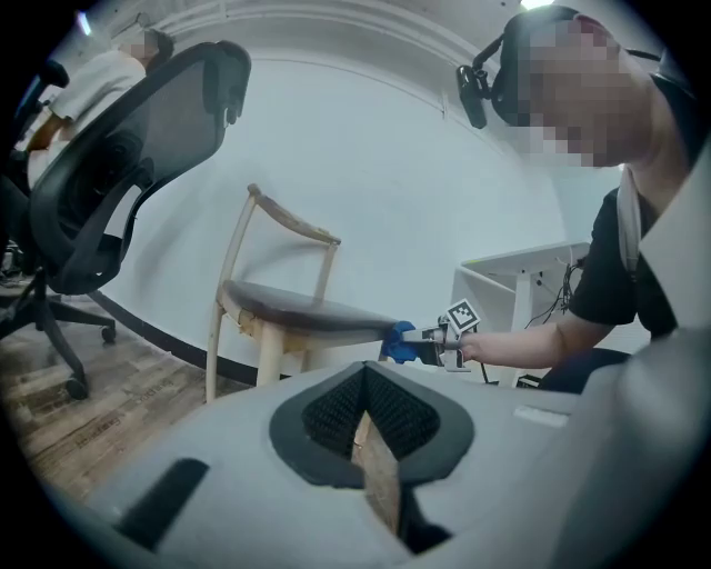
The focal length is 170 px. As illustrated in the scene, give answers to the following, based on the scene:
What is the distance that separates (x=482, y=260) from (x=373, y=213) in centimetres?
56.0

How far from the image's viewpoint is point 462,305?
0.353 meters

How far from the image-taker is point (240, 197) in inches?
23.52

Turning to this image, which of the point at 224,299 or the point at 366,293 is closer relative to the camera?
the point at 224,299

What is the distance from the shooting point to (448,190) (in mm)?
873

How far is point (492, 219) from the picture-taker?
0.970 meters

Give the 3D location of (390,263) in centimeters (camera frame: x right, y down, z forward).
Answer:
(14.5, -8.8, 74.2)

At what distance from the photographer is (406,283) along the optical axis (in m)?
0.755

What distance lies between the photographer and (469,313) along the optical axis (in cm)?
33.8

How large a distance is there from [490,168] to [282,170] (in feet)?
5.260

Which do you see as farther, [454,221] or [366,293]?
[454,221]

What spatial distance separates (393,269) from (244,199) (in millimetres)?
733

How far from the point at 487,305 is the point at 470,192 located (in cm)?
75.0

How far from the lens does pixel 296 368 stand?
1.981 ft

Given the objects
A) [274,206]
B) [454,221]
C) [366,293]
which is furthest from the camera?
[454,221]

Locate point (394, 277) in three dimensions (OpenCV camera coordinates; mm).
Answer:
(165, -28, 743)

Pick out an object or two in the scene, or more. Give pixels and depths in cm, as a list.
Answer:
- chair (291, 311): 17.2 cm
- cloth (398, 342): 38.6 cm

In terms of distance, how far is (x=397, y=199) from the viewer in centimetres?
77.6
